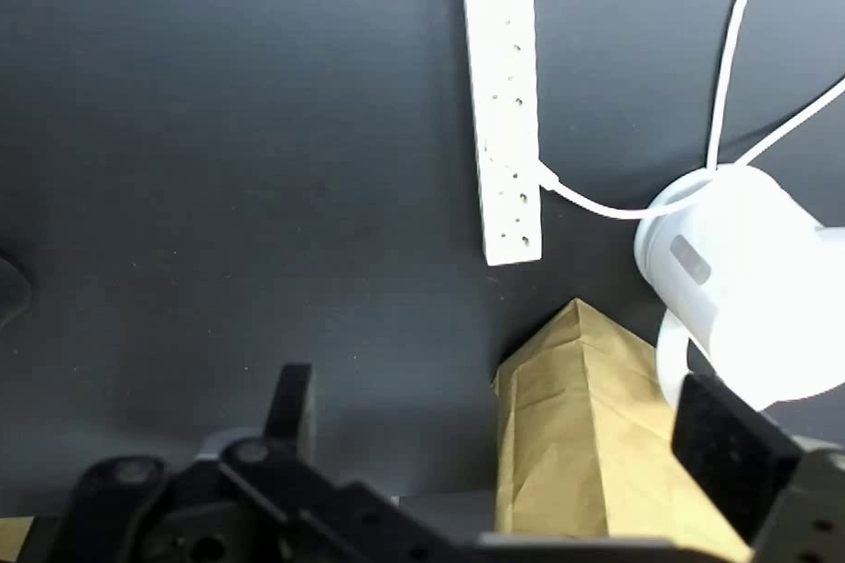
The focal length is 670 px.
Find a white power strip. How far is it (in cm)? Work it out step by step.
Position in the image: (504, 197)
Opposite edges: (475, 125), (538, 123)
Size in the image = sqrt((538 - 475)**2 + (125 - 123)**2) = 63 px
True size ~ 5.2 cm
Distance = focal length * true size / size in the image = 670 * 5.2 / 63 = 55.3 cm
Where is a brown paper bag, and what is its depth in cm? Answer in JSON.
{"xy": [594, 481], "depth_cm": 48.8}
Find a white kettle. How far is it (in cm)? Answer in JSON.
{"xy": [769, 281], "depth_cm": 47.3}
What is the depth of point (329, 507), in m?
0.094
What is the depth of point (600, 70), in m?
0.566
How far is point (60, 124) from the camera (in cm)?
60.4
